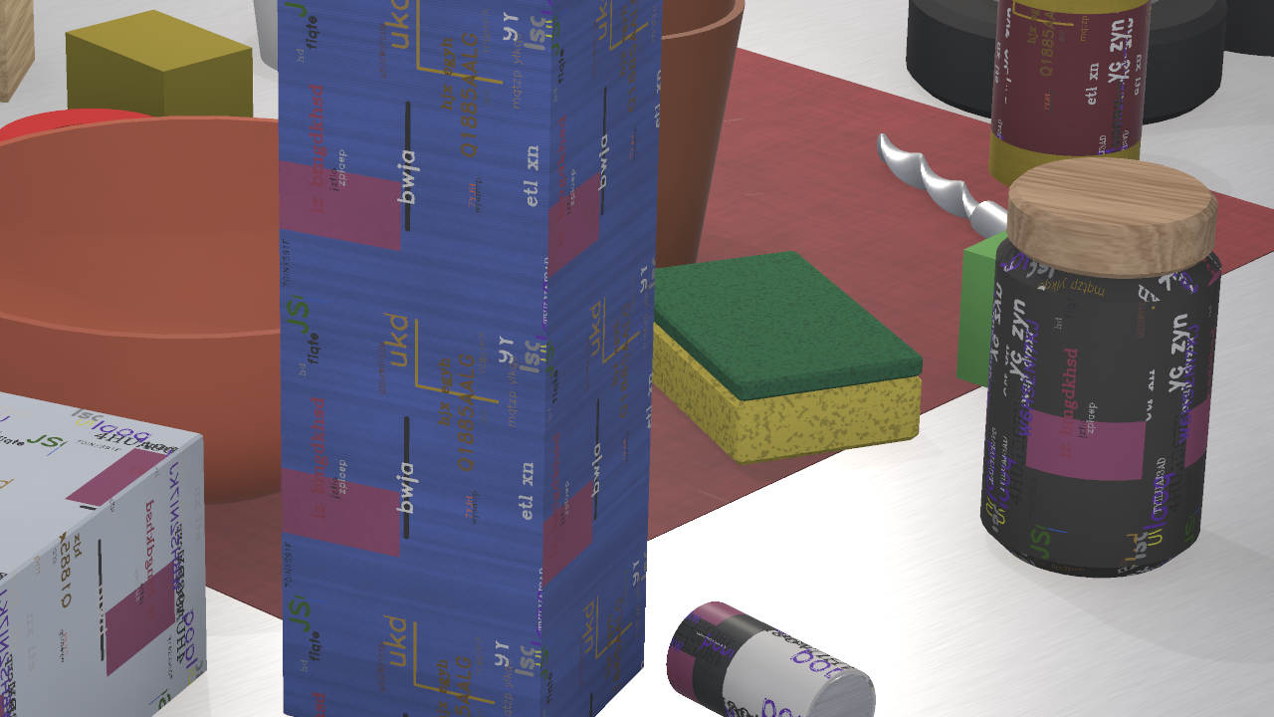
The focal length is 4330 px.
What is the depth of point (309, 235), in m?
1.041
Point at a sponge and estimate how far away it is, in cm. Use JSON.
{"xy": [779, 359], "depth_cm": 124.8}
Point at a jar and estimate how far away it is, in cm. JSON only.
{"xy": [1101, 366], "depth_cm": 115.1}
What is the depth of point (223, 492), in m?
1.188
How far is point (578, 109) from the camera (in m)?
1.017
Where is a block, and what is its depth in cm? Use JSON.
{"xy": [158, 68], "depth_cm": 144.9}
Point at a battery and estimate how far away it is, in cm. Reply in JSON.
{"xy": [760, 669], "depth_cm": 107.8}
